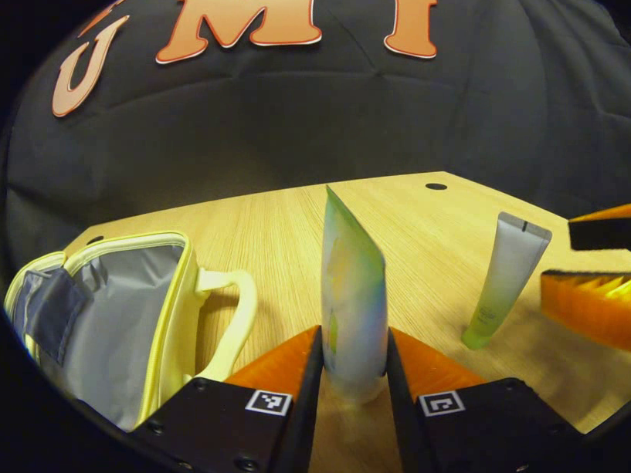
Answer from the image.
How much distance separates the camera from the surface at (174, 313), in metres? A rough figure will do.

~0.17 metres.

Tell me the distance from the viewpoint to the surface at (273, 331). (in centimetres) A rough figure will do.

~25 centimetres.

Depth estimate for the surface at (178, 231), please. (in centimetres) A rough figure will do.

~28 centimetres.

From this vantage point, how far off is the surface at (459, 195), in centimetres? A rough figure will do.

~53 centimetres.

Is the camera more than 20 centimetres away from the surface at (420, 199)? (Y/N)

Y.

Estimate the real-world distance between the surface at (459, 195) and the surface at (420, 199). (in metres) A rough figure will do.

~0.12 metres.

